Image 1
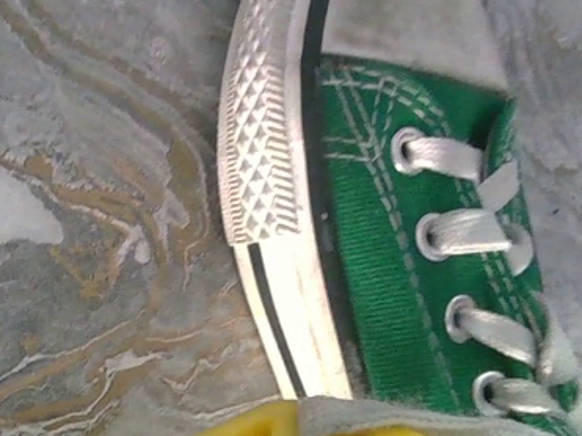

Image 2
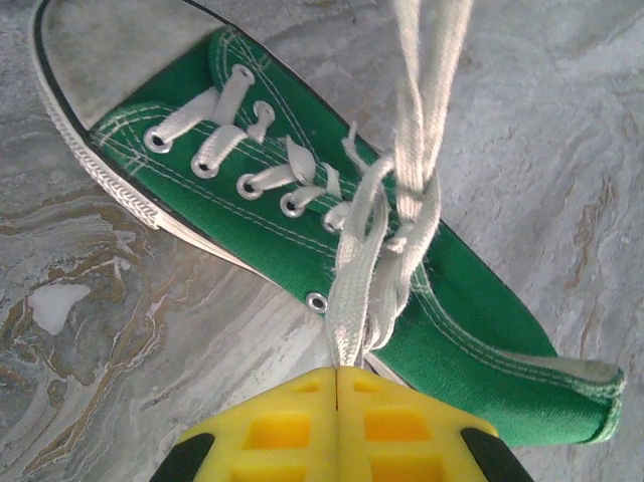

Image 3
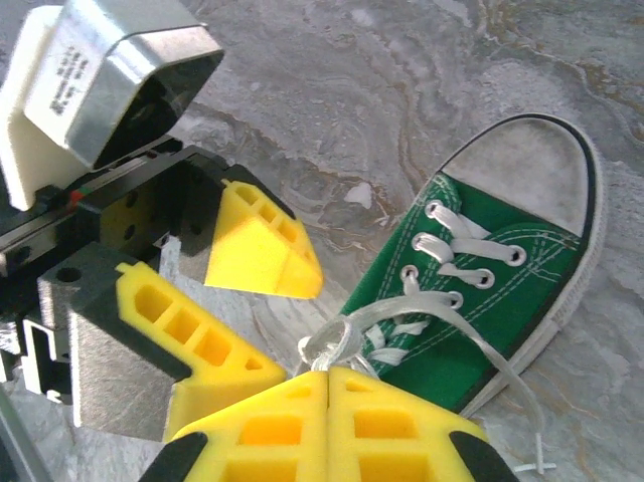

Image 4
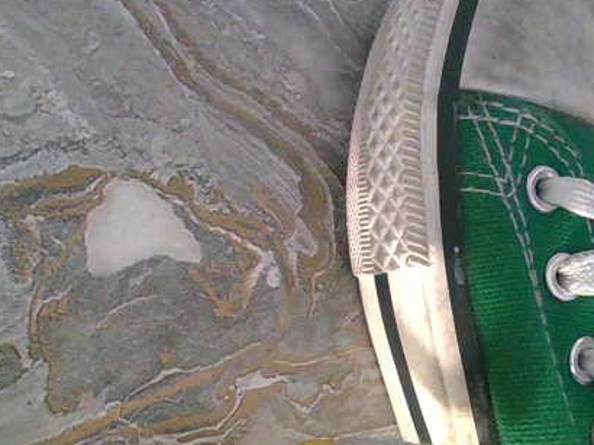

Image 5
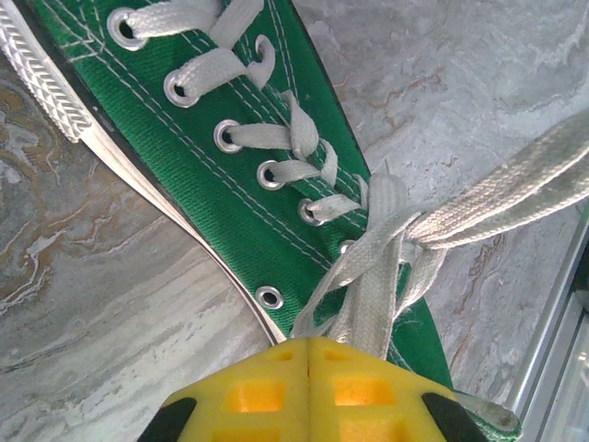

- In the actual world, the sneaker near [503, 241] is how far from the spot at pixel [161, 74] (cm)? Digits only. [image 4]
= 7.5
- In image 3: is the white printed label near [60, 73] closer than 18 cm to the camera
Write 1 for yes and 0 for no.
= 1
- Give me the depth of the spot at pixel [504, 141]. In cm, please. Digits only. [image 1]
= 14.9
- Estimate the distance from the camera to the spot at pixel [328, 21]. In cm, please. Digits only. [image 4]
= 14.8
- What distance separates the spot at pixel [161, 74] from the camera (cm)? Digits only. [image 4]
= 11.8
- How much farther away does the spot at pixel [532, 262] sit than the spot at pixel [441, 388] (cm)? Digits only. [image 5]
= 19.9
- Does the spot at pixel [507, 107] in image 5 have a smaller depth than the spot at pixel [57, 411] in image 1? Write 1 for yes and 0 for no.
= 0
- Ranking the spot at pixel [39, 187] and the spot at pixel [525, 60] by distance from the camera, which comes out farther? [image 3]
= spot at pixel [525, 60]
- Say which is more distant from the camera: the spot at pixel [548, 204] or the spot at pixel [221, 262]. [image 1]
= spot at pixel [548, 204]
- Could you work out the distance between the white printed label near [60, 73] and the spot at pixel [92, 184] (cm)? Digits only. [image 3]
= 4.8
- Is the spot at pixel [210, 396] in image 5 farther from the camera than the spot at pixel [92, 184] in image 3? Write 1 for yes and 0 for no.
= 0
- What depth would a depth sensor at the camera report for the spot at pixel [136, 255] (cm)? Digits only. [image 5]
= 12.4
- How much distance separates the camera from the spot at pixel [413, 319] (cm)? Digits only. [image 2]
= 14.0
